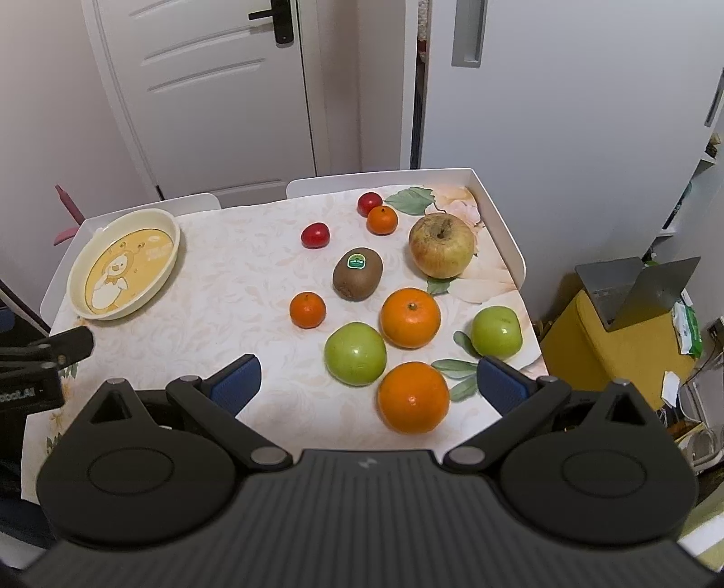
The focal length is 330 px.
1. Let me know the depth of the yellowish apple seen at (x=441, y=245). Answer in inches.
13.6 inches
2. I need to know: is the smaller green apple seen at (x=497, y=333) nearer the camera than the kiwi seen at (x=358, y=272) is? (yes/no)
yes
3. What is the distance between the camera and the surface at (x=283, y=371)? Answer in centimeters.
31.4 centimeters
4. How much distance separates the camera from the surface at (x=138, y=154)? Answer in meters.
1.165 meters
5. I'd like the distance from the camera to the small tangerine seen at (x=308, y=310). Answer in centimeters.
33.1 centimeters
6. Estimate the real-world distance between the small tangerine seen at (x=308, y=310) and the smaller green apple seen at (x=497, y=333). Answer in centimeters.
18.2 centimeters
